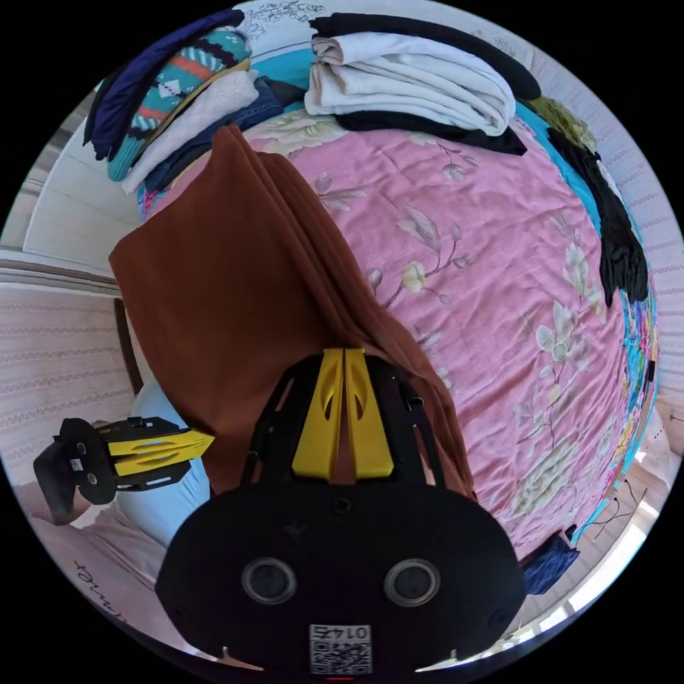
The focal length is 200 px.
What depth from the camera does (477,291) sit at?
8.16 inches

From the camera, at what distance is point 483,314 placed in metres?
0.209

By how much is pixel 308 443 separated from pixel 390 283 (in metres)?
0.189

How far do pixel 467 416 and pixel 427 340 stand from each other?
11.9 cm

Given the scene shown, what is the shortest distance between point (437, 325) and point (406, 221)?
13.0 cm

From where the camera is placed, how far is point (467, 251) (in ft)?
0.667

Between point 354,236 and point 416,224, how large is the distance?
0.258 ft

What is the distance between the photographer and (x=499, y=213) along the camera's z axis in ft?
0.631

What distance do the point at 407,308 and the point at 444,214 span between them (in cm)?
14.0

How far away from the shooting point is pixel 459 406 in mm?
222

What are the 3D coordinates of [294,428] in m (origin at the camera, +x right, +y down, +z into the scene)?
(-0.019, 0.030, 0.072)

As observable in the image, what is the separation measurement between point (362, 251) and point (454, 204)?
151 millimetres

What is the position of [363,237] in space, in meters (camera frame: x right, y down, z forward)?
(0.022, -0.128, 0.208)

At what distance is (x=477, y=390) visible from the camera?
220mm

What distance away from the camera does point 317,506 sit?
4.4cm

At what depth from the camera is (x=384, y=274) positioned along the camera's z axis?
0.684 feet

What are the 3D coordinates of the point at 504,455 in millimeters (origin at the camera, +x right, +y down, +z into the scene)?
(260, 171, 231)

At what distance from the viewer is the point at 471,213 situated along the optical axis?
197 mm
